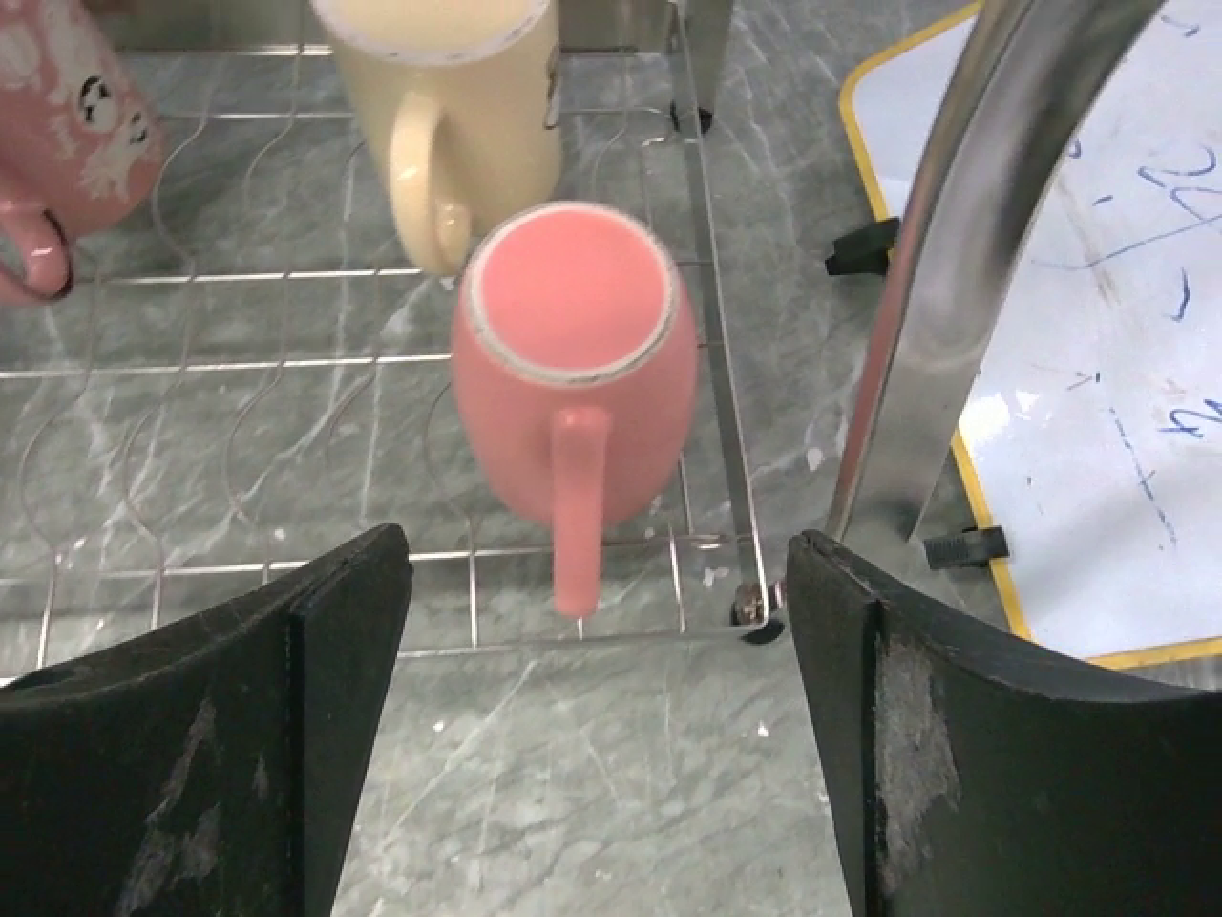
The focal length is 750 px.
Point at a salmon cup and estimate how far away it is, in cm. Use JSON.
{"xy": [573, 354], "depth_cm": 19.6}
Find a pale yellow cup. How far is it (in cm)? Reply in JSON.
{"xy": [449, 77], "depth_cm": 23.8}
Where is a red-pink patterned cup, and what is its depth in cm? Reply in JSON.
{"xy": [58, 115], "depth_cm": 26.4}
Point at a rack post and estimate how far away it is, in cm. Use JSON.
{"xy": [965, 287], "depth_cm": 13.0}
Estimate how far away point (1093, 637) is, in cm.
29.2
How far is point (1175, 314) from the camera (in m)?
0.293
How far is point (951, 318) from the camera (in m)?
0.135
